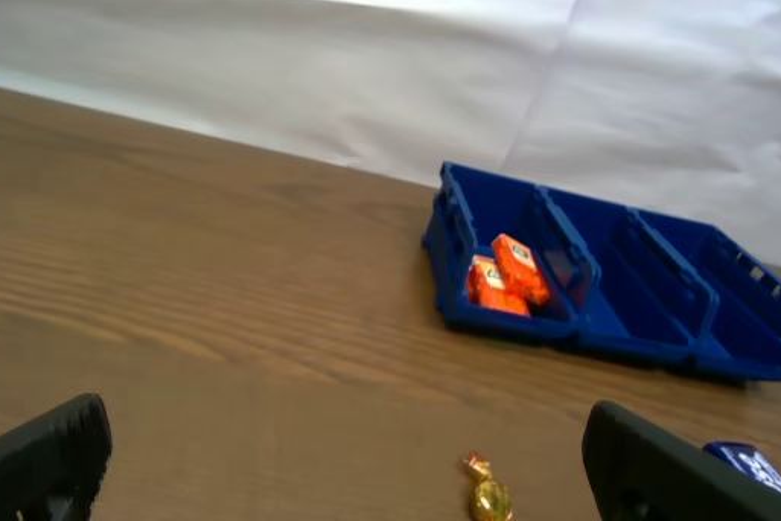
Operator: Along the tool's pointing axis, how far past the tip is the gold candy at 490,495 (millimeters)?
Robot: About 112 mm, forward only.
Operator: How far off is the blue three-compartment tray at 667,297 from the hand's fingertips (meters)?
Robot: It measures 0.417 m.
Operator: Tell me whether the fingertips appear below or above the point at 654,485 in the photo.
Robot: The fingertips appear above the point at 654,485 in the photo.
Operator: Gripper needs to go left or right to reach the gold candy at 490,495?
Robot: Right, judging by the image.
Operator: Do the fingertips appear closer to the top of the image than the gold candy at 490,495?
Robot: Yes.
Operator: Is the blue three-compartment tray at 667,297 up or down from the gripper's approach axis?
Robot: It's down.
